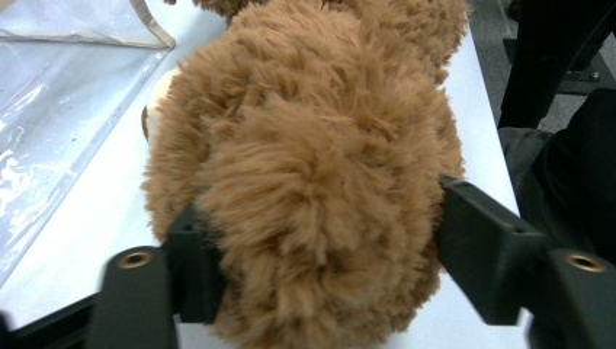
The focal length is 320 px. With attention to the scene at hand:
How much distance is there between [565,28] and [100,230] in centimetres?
51.1

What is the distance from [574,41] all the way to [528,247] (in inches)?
18.07

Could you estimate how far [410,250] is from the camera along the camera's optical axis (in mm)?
80

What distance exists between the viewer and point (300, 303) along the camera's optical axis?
71 mm

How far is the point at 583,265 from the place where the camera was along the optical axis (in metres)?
0.06

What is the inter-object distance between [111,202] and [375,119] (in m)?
0.20

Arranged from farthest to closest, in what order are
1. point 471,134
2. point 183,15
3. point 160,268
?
point 183,15 → point 471,134 → point 160,268

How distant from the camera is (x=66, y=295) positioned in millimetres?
173

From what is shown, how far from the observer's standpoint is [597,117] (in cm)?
27.8

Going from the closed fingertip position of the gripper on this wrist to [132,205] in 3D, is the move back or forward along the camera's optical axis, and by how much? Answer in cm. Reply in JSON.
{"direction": "forward", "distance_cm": 8.9}

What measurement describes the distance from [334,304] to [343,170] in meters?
0.03

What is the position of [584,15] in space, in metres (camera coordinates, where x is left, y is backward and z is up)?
(-0.315, -0.358, 0.182)

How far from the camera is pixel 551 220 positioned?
0.27m

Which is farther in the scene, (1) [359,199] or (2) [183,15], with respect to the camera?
(2) [183,15]

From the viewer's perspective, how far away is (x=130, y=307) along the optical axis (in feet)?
0.17

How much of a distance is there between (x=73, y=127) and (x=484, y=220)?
0.29 metres

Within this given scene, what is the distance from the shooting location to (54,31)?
0.31 metres

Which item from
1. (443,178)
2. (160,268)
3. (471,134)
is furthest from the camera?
(471,134)

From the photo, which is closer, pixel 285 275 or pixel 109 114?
pixel 285 275

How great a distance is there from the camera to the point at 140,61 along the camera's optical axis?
0.934 feet

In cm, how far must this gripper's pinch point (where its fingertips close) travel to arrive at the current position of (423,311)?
9.1

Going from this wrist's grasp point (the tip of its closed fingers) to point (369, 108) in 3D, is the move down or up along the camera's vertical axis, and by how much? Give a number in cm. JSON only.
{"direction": "up", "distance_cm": 2.4}

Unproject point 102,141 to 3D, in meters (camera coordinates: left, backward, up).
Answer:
(0.154, -0.234, 0.025)

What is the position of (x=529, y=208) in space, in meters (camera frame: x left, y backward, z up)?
(-0.201, -0.285, -0.031)

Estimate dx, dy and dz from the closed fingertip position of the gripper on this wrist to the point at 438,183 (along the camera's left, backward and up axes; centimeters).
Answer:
(-2.6, 2.6, 0.5)

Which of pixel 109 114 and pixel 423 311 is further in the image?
pixel 109 114

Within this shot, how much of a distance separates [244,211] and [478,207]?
0.06 metres
